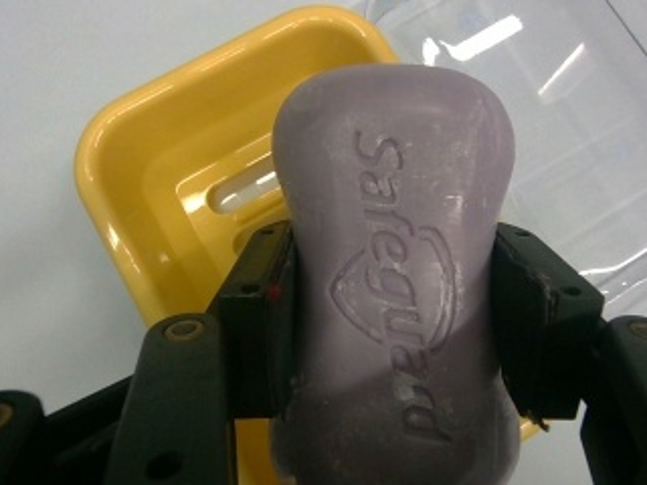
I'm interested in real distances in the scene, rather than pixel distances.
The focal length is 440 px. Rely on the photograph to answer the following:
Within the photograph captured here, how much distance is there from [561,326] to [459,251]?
19mm

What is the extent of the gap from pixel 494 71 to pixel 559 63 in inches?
0.97

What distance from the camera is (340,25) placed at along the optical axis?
0.405 feet

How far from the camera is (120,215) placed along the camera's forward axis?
4.78 inches

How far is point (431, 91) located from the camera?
7.6cm

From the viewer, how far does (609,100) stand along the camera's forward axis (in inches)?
6.05

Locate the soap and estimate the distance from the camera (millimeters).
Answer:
(391, 233), 73 millimeters

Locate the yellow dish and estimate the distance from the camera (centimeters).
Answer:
(138, 172), 13.5 centimeters

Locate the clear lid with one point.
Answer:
[629, 152]

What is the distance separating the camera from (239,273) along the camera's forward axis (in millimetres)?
76

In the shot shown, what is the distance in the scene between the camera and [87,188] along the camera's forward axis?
0.119m

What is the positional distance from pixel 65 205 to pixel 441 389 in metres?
0.144

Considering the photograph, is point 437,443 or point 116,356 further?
point 116,356

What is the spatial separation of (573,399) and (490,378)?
1.3 centimetres

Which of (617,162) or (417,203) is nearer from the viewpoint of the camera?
(417,203)

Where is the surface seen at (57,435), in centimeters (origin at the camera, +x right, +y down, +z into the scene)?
(-3.7, 2.7, 6.3)

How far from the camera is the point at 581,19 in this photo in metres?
0.159

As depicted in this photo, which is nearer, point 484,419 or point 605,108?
point 484,419

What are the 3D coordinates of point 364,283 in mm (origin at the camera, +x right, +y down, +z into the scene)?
(7, 7, 73)

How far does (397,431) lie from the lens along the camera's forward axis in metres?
0.071
